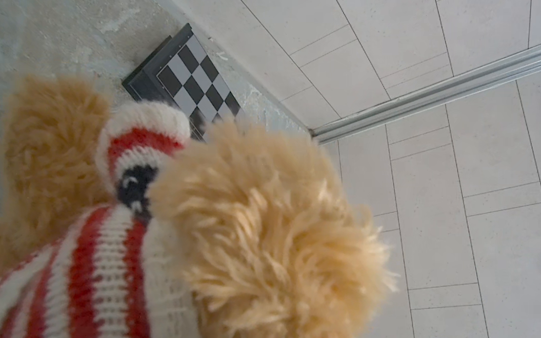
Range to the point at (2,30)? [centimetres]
I'd say 34.1 centimetres.
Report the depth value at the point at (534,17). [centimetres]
Around 59.4 centimetres.
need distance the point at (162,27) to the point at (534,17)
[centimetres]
Estimated: 60.8 centimetres.
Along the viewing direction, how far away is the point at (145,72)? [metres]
The depth is 0.415 metres.
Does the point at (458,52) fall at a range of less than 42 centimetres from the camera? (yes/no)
No
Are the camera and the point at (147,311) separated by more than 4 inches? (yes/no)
No
